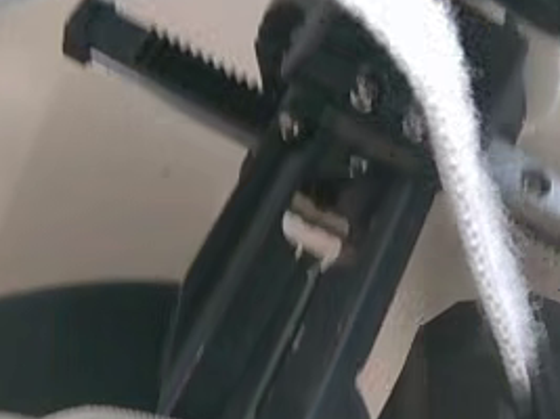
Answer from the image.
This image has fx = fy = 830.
**Question:** What depth does the camera see the spot at pixel column 529, row 365 at? [m]
**Answer:** 0.070 m

**Question:** The spot at pixel column 30, row 239 and the spot at pixel column 221, row 365: which of them is farther from the lens?
**Answer:** the spot at pixel column 30, row 239

**Question:** the depth at the spot at pixel column 510, row 47? [m]
**Answer:** 0.133 m

**Question:** Between the spot at pixel column 529, row 365 and the spot at pixel column 328, row 114, how far is it? [m]
**Answer:** 0.072 m

**Question:** Looking at this photo, is the spot at pixel column 263, row 401 farther from the camera than the spot at pixel column 418, row 3? Write 1 for yes and 0 for no.
**Answer:** 1

